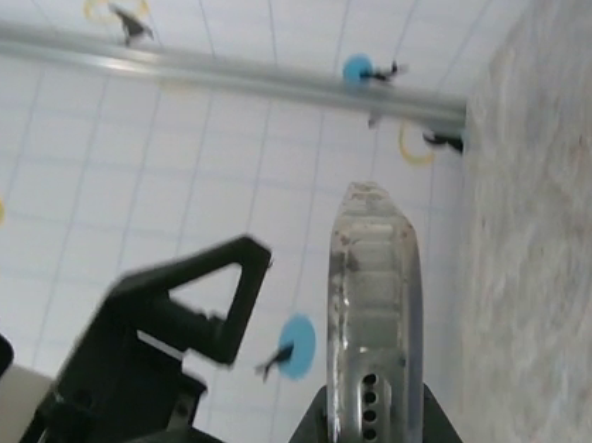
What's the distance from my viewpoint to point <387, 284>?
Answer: About 6.5 centimeters.
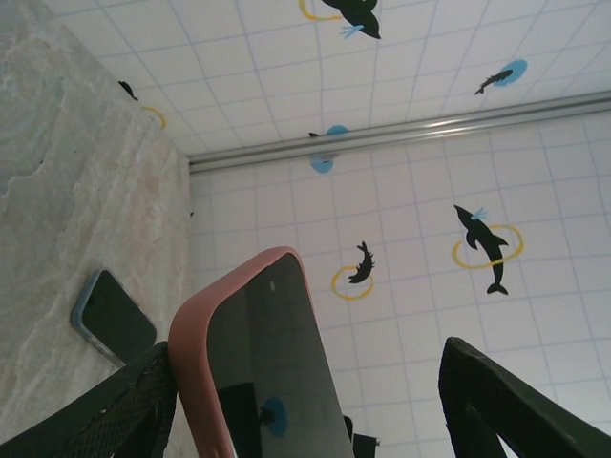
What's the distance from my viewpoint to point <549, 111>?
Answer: About 73.7 centimeters.
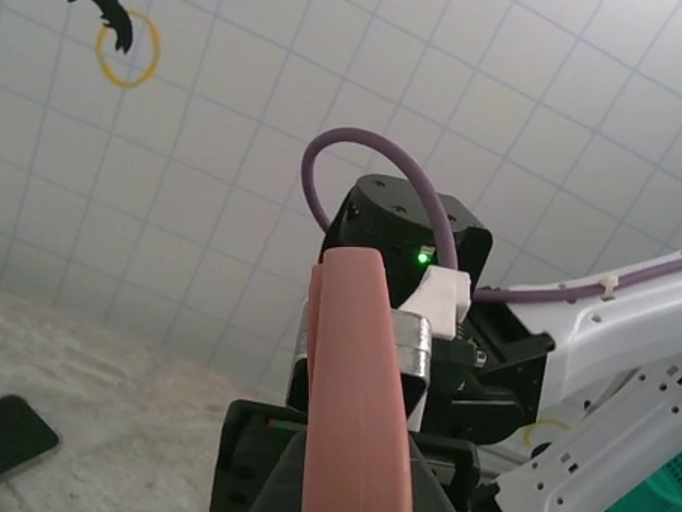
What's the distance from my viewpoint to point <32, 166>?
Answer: About 67.9 centimeters.
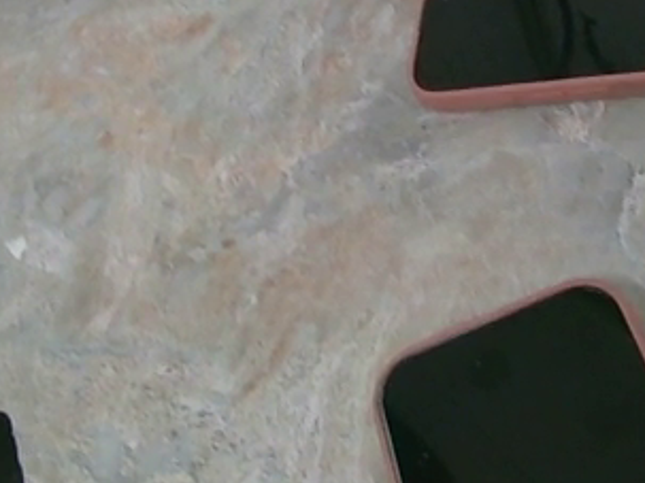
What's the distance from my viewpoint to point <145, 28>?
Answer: About 38.1 centimeters.
